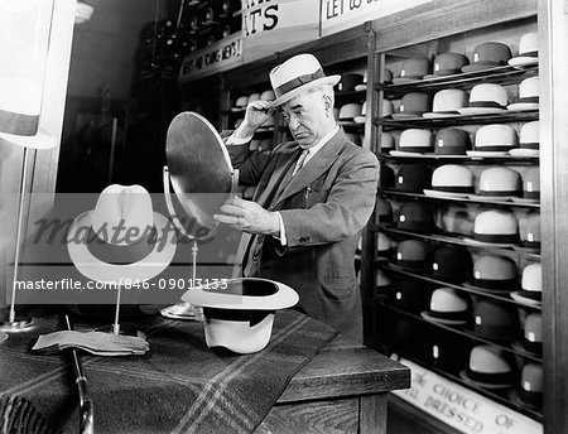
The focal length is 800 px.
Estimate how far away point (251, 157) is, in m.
3.108
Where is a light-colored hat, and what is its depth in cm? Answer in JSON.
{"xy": [121, 237], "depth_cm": 218.1}
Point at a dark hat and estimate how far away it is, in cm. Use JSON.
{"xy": [495, 321], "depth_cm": 390.4}
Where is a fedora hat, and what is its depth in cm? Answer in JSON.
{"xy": [240, 312], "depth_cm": 203.3}
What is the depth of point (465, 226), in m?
4.497
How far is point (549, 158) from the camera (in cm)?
342.6
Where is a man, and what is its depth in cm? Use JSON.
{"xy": [306, 196], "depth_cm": 291.7}
